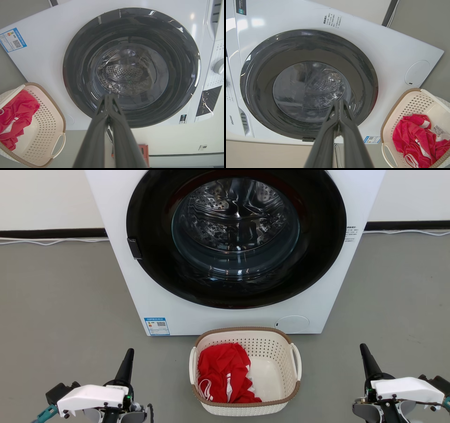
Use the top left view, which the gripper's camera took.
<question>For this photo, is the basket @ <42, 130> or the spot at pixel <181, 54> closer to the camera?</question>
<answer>spot at pixel <181, 54></answer>
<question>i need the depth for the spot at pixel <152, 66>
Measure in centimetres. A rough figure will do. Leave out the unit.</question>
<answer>44</answer>
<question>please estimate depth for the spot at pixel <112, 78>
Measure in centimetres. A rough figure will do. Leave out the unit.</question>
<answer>51</answer>
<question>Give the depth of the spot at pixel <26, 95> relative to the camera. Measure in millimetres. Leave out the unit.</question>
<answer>438</answer>
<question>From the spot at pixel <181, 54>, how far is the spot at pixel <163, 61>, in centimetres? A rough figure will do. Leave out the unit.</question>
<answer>6</answer>
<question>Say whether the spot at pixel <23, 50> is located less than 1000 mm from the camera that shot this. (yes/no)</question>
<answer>Yes.</answer>
